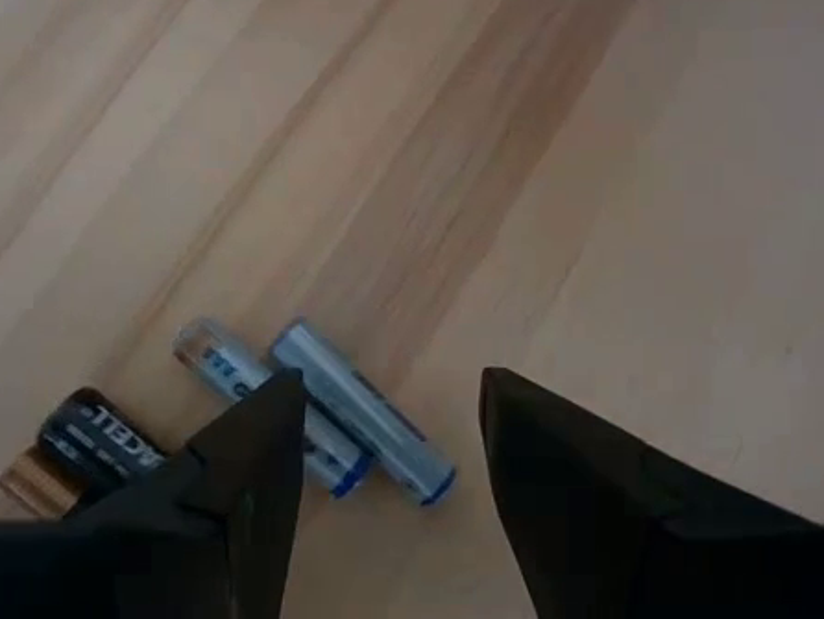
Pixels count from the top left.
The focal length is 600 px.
### To move the dark battery @ x=93, y=444 toward the middle of the image, do I slide it right or left?
Right.

### If this photo were flipped horizontally, left to right, would the dark battery @ x=93, y=444 be on the right or left side of the silvery battery @ x=351, y=400?
Right.

